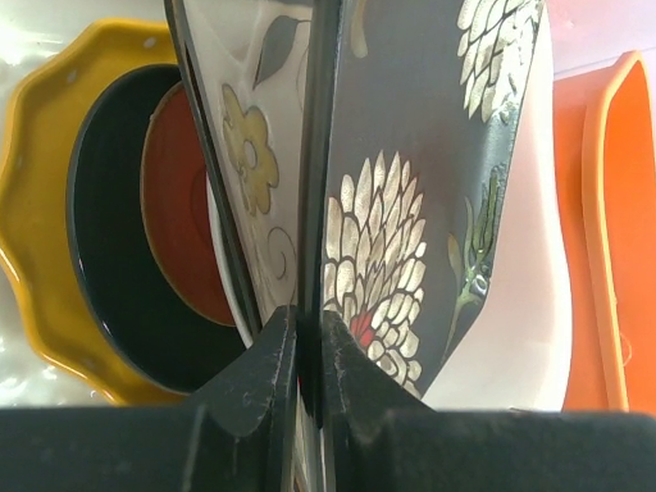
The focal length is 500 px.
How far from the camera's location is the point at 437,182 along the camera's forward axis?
211 millimetres

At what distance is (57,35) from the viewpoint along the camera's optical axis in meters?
0.21

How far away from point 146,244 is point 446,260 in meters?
0.14

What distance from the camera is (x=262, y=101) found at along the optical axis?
19.9 centimetres

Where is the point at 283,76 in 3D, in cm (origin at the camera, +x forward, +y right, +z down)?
(21.1, -1.9, -7.1)

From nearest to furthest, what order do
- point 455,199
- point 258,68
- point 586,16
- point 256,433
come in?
point 256,433
point 258,68
point 455,199
point 586,16

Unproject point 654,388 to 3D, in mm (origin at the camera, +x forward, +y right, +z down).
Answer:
(570, 370, 162)

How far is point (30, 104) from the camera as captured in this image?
0.19 meters

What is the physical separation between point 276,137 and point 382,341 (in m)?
0.09

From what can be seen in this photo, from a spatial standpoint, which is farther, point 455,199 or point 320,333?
point 455,199

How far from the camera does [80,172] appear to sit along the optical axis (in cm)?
16.9

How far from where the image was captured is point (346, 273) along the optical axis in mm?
158

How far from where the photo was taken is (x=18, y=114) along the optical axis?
0.19 metres

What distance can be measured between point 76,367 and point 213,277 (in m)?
0.07

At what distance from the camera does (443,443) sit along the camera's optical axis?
32 mm

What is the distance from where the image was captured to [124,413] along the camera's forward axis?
3.3 cm

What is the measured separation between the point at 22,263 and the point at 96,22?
106 mm

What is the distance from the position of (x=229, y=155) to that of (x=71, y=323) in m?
0.10

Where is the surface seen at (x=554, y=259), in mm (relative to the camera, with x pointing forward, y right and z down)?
(326, 146, 9)

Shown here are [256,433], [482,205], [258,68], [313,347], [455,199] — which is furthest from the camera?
[482,205]

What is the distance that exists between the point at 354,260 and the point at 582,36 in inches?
20.39

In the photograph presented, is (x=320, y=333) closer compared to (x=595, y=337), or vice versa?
(x=320, y=333)
